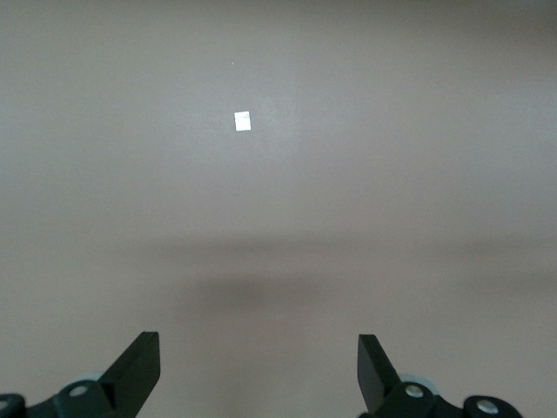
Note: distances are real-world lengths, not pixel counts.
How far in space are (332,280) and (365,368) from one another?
1.538ft

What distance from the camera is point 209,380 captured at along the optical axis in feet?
2.01

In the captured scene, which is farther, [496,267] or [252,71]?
[496,267]

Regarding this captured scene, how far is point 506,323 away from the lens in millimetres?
637

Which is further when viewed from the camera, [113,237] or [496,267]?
[496,267]

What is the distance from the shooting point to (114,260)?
568 mm

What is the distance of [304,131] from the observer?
56.1 cm

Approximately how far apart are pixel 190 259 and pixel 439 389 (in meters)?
0.53

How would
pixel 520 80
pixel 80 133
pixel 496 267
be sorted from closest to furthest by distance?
pixel 80 133, pixel 520 80, pixel 496 267

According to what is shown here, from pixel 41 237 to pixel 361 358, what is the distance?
59.7 cm

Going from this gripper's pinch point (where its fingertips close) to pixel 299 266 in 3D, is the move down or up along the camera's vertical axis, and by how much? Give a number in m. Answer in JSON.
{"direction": "down", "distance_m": 0.031}

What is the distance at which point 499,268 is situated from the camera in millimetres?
619

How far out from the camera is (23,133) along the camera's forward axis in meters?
0.53

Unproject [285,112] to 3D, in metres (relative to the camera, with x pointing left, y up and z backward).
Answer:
(-0.006, 0.164, -0.554)

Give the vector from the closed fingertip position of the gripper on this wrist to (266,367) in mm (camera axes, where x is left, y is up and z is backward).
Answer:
(16, -220, -452)

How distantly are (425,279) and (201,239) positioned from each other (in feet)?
1.33

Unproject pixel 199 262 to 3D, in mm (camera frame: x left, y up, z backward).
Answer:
(140, -85, -579)

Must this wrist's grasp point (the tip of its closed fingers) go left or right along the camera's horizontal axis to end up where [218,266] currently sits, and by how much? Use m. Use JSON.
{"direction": "left", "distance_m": 0.097}

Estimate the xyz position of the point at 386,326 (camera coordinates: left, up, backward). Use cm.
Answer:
(-19.5, -21.1, -62.0)

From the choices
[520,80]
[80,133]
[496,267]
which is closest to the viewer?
[80,133]

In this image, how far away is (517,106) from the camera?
576mm

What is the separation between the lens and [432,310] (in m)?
0.62

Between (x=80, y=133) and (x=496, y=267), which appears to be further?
(x=496, y=267)

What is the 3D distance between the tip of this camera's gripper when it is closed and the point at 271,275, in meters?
0.43

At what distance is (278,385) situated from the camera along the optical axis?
2.047 ft

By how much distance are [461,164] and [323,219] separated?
0.855 ft

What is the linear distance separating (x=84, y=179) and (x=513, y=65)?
2.422 ft
